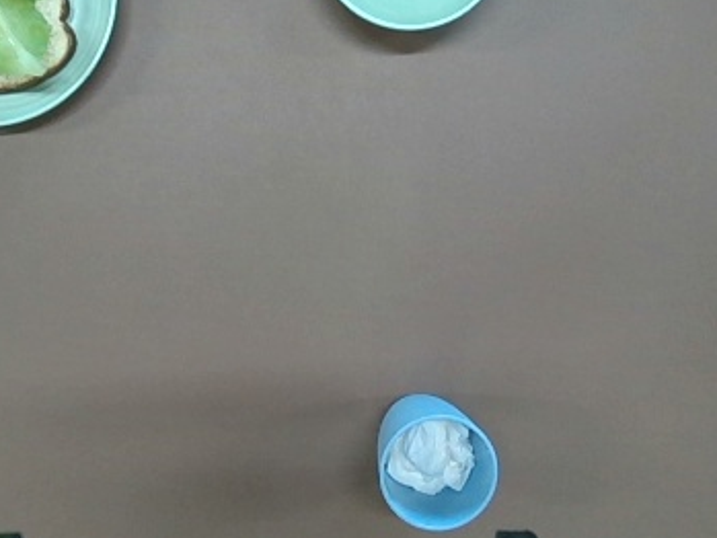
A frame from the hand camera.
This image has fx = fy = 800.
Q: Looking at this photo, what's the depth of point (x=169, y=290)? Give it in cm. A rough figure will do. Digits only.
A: 61
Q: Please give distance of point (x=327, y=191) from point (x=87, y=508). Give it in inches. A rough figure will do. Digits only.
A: 12
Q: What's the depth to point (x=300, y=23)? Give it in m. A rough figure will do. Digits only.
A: 0.60
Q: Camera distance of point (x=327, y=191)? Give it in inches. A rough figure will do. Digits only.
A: 24
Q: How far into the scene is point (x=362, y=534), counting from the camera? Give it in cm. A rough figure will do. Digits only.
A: 64
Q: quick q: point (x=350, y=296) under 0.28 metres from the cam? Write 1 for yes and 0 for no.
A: 0
